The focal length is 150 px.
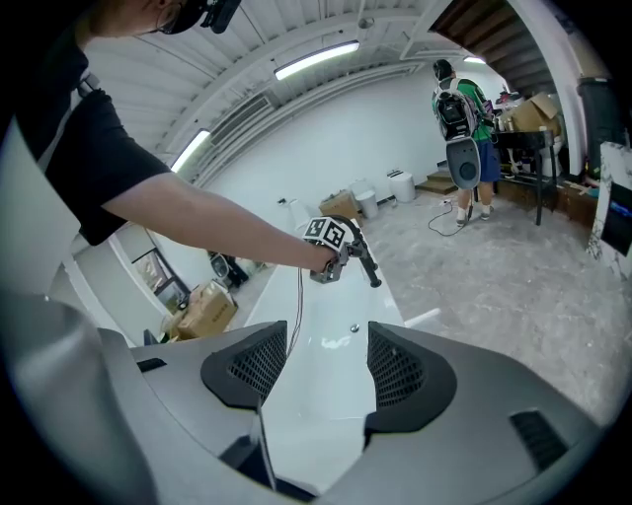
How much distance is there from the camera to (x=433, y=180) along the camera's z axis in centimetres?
260.1

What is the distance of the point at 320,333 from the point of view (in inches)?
39.00

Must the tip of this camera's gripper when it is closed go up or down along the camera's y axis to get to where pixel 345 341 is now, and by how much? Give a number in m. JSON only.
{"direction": "down", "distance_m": 0.521}

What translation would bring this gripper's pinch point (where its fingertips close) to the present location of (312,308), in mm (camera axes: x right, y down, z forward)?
(-98, 429, 1119)

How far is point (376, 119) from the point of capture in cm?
234.3

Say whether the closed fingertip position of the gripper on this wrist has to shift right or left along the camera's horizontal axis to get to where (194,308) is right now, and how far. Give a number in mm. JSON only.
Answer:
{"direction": "left", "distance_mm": 1856}

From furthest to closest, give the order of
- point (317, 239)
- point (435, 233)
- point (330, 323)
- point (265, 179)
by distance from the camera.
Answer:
point (265, 179) > point (435, 233) > point (330, 323) > point (317, 239)

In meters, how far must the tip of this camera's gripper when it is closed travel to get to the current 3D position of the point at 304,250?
0.23

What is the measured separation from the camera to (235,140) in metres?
2.18

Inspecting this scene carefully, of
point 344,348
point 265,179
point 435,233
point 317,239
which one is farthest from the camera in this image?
point 265,179

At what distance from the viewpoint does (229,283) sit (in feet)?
10.53

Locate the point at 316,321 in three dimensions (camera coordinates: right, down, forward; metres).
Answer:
(-0.065, 0.539, 1.099)

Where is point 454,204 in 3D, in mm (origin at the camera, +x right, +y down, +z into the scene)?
(1835, -670, 1667)

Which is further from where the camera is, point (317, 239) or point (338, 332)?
point (338, 332)

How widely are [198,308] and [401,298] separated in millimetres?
2432

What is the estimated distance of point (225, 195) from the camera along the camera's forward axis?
3130 millimetres

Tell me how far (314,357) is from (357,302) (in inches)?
19.61

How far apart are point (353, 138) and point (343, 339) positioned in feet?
10.99

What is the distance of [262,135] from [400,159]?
290.8cm

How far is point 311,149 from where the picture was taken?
269.5 centimetres

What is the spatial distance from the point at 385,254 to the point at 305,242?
1479 millimetres

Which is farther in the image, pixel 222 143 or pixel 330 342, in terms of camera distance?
pixel 222 143

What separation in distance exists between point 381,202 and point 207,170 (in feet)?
12.59

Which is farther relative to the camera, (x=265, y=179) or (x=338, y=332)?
(x=265, y=179)

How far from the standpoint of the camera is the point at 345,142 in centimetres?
260.8

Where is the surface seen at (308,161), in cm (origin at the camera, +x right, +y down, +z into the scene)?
(-33.8, -188.0, 280.6)

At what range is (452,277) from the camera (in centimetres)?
93.5
